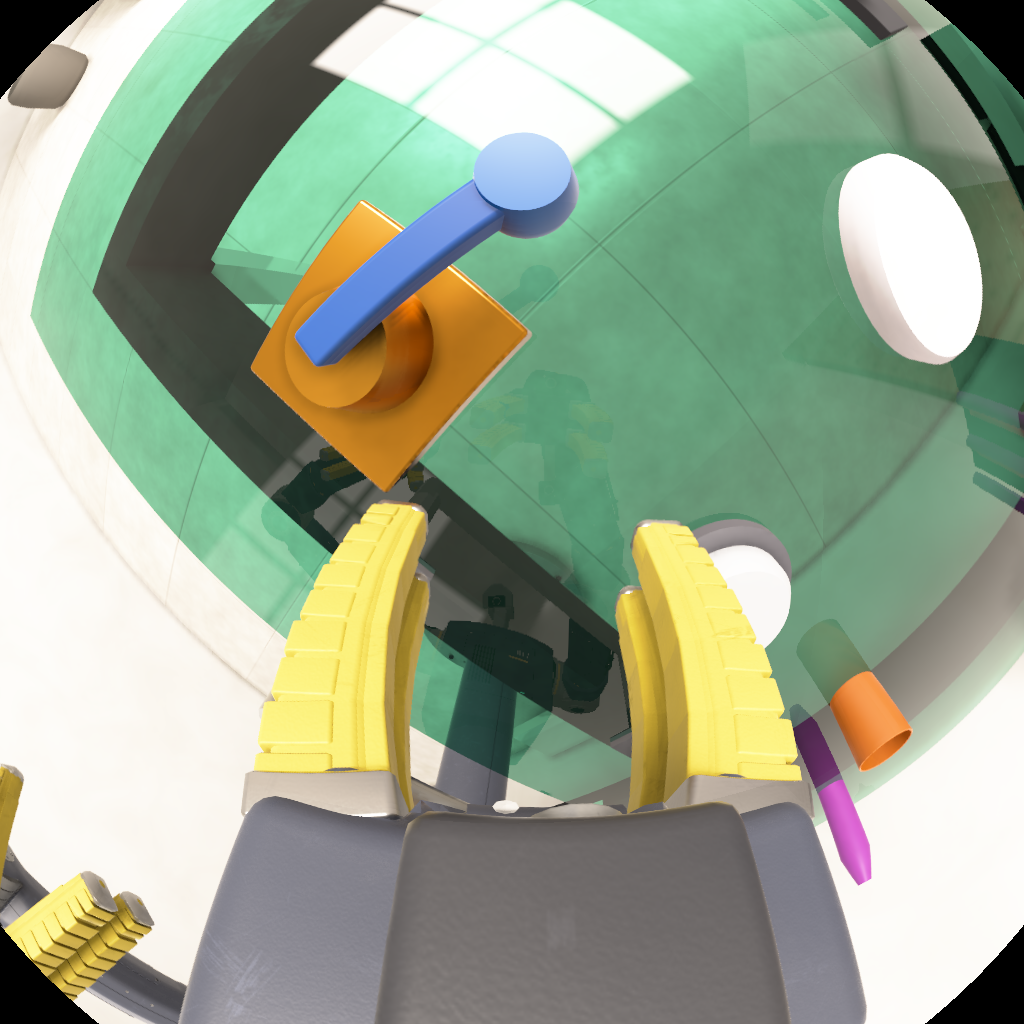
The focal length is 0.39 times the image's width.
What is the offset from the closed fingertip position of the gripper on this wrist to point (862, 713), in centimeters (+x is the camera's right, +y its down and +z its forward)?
(34.0, 17.8, 10.0)

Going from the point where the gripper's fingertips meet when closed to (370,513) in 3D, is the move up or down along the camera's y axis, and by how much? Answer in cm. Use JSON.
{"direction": "up", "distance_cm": 2.1}

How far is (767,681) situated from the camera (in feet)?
0.224

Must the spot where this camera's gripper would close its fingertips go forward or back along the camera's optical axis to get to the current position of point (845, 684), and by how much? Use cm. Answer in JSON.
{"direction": "forward", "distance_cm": 13.9}

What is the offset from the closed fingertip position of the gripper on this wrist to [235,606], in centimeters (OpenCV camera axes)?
(-120.7, 38.9, 125.4)

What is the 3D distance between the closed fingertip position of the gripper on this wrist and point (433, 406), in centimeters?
7.2

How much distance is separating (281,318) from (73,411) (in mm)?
2381

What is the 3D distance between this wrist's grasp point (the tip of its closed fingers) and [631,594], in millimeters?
42

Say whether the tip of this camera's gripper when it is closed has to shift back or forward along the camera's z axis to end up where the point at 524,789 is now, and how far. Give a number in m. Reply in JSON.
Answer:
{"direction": "forward", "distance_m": 1.231}

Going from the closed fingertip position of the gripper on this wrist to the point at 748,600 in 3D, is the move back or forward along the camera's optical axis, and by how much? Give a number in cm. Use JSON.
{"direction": "forward", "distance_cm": 6.3}

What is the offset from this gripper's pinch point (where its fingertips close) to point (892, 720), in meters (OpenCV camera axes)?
(0.356, 0.177, 0.068)

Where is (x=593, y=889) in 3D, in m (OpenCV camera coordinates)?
(0.006, 0.029, 0.020)

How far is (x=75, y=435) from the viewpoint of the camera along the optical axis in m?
1.130

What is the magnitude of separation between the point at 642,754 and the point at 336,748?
7.5cm

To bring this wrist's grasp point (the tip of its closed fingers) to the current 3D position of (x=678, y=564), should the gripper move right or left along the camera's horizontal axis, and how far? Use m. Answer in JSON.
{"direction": "right", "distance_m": 0.044}

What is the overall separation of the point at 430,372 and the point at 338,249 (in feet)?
0.217

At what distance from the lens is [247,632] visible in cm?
146.0

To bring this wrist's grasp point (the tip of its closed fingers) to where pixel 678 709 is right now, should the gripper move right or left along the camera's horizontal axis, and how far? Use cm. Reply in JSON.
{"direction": "right", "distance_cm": 2.9}

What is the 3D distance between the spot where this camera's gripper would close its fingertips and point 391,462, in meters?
0.071

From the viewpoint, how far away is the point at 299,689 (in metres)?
0.061
